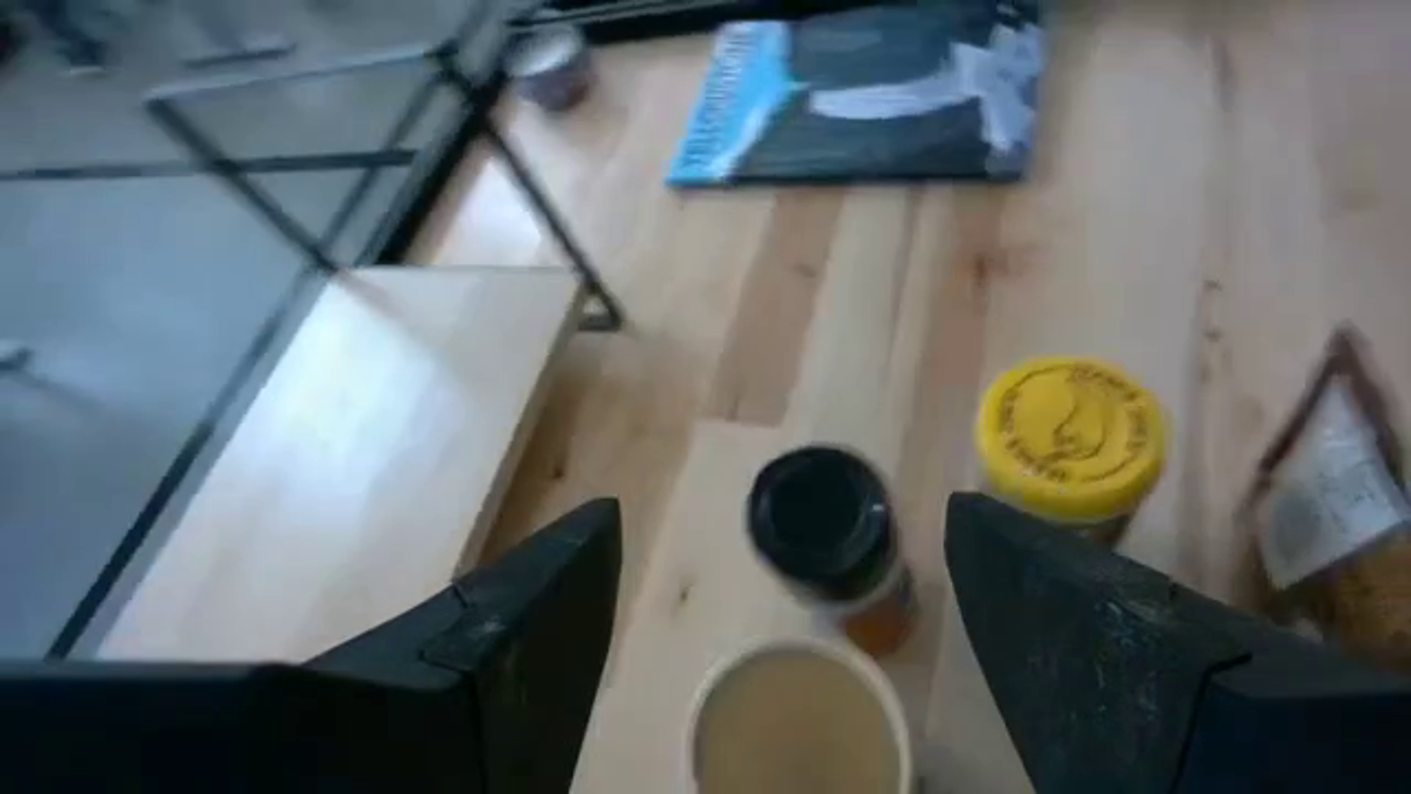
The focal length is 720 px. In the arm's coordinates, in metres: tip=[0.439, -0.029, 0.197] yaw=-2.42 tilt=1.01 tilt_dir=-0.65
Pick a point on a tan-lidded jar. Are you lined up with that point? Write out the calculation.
Tan-lidded jar: pixel (799, 717)
Spot straight below the gripper: (861, 684)
Offset right in the image: about -0.018 m
Offset up in the image: about -0.005 m
Image right, in the arm's axes = (cos(yaw), sin(yaw)) = (cos(-2.42), sin(-2.42)) = (-0.751, -0.661)
Image up, in the arm's axes = (-sin(yaw), cos(yaw)) = (0.661, -0.751)
Move = offset right * image right + offset up * image up = -0.018 * (-0.751, -0.661) + (-0.005) * (0.661, -0.751) = (0.010, 0.016) m
New position = tip + move = (0.439, -0.029) + (0.010, 0.016) = (0.449, -0.013) m
Length of the move = sqrt(0.010^2 + 0.016^2) = 0.019 m
Lined up (within 0.02 m)? 0.019 < 0.02, so yes
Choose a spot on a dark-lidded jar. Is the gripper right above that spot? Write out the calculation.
Dark-lidded jar: pixel (821, 523)
Spot straight below the gripper: (861, 684)
Offset right in the image: about -0.007 m
Offset up in the image: about 0.048 m
Image right, in the arm's axes = (cos(yaw), sin(yaw)) = (cos(-2.42), sin(-2.42)) = (-0.751, -0.661)
Image up, in the arm's axes = (-sin(yaw), cos(yaw)) = (0.661, -0.751)
Move = offset right * image right + offset up * image up = -0.007 * (-0.751, -0.661) + 0.048 * (0.661, -0.751) = (0.037, -0.031) m
New position = tip + move = (0.439, -0.029) + (0.037, -0.031) = (0.476, -0.060) m
Length of the move = sqrt(0.037^2 + (-0.031)^2) = 0.048 m
Lined up (within 0.02 m)? 0.048 >= 0.02, so no
